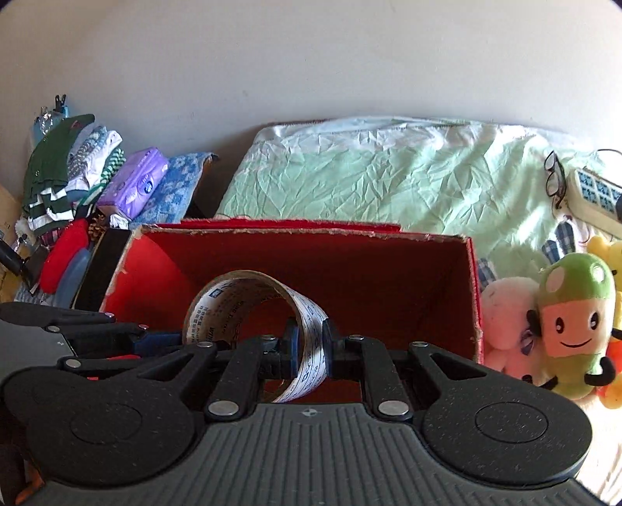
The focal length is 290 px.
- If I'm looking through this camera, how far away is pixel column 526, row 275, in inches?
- 11.0 inches
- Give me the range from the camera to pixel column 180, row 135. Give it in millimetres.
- 620 millimetres
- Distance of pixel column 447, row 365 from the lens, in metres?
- 0.076 metres
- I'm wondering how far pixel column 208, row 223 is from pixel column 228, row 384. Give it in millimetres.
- 190 millimetres
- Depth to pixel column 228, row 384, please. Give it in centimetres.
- 6.6 centimetres
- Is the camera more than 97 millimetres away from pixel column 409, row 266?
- yes
